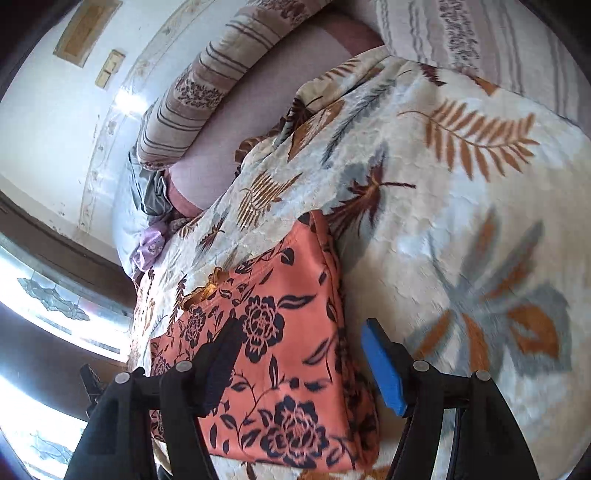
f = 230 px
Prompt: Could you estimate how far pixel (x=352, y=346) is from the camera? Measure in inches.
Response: 7.1in.

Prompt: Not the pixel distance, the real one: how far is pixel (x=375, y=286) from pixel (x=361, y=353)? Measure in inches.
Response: 2.3in.

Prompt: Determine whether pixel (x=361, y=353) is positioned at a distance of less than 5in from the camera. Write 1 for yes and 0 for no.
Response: 0

